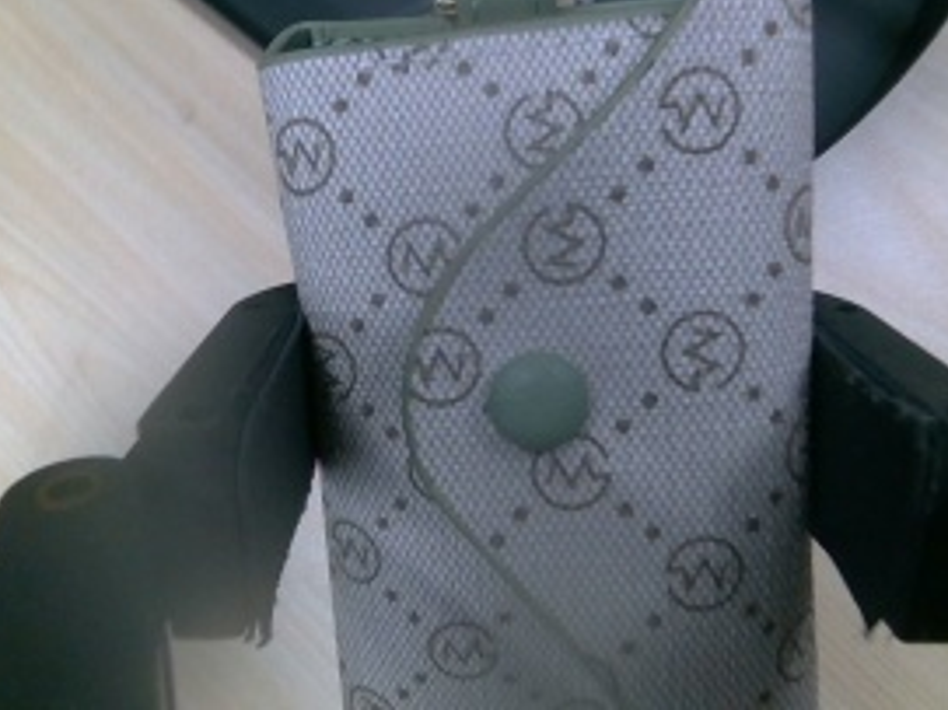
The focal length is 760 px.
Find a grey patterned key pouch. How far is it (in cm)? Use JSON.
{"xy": [547, 155], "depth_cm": 7.5}
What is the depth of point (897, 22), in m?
0.175
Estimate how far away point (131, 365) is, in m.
0.227
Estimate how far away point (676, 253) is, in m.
0.074
